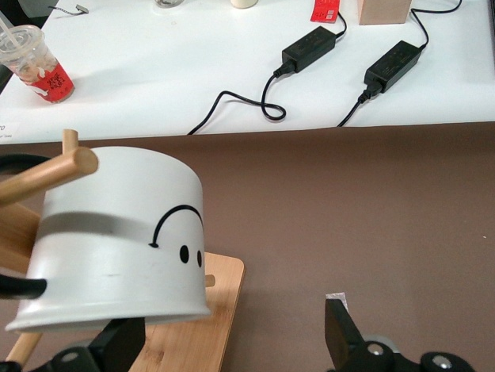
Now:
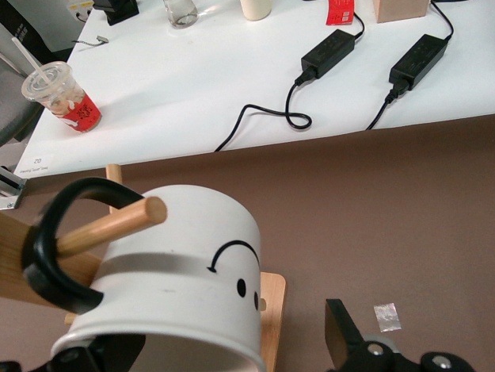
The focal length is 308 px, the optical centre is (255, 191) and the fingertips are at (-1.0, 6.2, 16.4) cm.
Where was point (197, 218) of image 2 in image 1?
[144, 181]
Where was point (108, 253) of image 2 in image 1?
[45, 209]
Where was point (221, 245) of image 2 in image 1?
[166, 211]
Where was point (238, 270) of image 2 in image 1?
[182, 237]
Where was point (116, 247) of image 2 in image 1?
[53, 202]
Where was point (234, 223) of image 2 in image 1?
[181, 187]
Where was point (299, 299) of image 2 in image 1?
[256, 284]
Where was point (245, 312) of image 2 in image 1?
[188, 277]
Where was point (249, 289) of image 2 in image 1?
[189, 254]
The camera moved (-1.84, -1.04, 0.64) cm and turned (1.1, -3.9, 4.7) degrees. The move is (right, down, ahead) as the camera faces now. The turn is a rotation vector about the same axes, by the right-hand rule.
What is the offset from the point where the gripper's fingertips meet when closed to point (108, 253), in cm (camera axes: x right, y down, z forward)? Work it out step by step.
Same point in image 1: (45, 209)
Lens distortion: small
Without the rotation = (45, 209) rotated by (-1.1, 3.9, -4.7) degrees = (76, 230)
Shift in x = 76 - 108 = -32 px
Pixels from centre = 76 - 255 = -179 px
Depth = (focal length * move right - pixels from centre * move ahead) / shift = (308 * (-1.84) - (-179) * 0.64) / (-32) = (-566.72 - (-114.56)) / (-32) = -452.16 / (-32) = 14.1 cm
Right of the camera = (x - centre x) * depth / focal length = (108 - 255) * 14.1 / 308 = -6.7 cm
Down from the camera = (y - centre y) * depth / focal length = (253 - 191) * 14.1 / 308 = 2.8 cm
Offset = (right, down, depth) - fingertips = (-6.7, 2.8, 14.1) - (-1.0, 6.2, 16.4) = (-5.7, -3.4, -2.3) cm
Would the fingertips close on that exact spot? no
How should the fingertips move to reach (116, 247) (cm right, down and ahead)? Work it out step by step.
Same point in image 1: (53, 202)
Lens distortion: small
Without the rotation = (53, 202) rotated by (-1.1, 3.9, -4.7) degrees = (83, 222)
Shift in x = 83 - 116 = -33 px
Pixels from centre = 83 - 255 = -172 px
Depth = (focal length * move right - pixels from centre * move ahead) / shift = (308 * (-1.84) - (-172) * 0.64) / (-33) = (-566.72 - (-110.08)) / (-33) = -456.64 / (-33) = 13.8 cm
Right of the camera = (x - centre x) * depth / focal length = (116 - 255) * 13.8 / 308 = -6.2 cm
Down from the camera = (y - centre y) * depth / focal length = (247 - 191) * 13.8 / 308 = 2.5 cm
Offset = (right, down, depth) - fingertips = (-6.2, 2.5, 13.8) - (-1.0, 6.2, 16.4) = (-5.2, -3.7, -2.6) cm
Would the fingertips close on that exact spot? no
